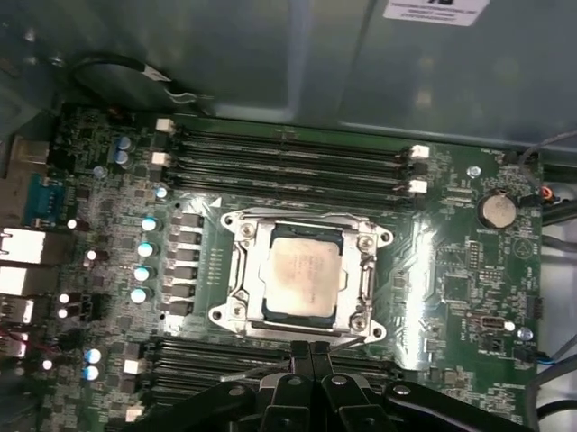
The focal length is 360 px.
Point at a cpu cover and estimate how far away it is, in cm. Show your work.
Position in the image: (364, 269)
Opposite edges: (230, 270), (373, 282)
Size in pixels = sqrt((373 - 230)^2 + (282 - 270)^2) = 144 px
True size ≈ 8.3 cm
Depth = focal length * true size / size in pixels = 360 * 8.3 / 144 = 20.8 cm
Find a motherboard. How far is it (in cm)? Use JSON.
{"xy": [461, 269], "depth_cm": 21.3}
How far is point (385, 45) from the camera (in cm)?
13.6
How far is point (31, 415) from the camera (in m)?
0.197
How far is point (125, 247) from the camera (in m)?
0.211
